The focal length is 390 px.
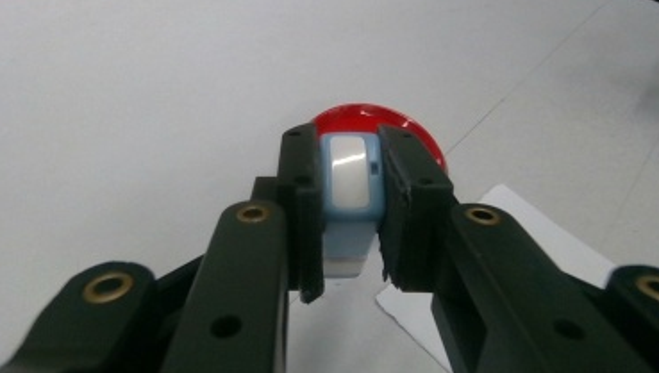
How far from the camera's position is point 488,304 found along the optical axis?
0.203 feet

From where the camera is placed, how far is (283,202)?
0.280 ft

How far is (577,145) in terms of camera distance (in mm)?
248

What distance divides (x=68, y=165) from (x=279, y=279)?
6.77 inches

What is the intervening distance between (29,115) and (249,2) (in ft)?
0.553

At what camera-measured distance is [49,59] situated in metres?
0.224

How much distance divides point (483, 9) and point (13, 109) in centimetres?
35.0

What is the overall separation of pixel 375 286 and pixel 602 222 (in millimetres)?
137

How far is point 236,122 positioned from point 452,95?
0.469 feet

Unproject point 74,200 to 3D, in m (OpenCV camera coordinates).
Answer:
(-0.116, 0.007, 0.173)

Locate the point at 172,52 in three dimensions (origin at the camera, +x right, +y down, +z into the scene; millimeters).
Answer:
(-100, -85, 245)

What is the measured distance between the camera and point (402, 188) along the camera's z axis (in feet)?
0.288

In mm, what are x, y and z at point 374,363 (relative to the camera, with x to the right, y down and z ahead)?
(17, 69, 150)

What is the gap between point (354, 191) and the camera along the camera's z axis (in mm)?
101

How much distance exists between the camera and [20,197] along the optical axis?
0.557 feet

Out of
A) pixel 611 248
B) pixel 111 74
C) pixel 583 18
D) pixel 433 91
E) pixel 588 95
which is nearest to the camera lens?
pixel 611 248

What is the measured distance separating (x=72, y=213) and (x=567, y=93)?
316 millimetres

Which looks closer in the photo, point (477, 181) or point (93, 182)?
point (93, 182)

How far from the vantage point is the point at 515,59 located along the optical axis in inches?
11.78

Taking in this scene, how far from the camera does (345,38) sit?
0.283 metres

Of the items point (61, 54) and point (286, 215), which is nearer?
point (286, 215)

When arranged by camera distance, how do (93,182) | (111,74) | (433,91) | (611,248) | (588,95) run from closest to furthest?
(93,182) → (611,248) → (111,74) → (433,91) → (588,95)
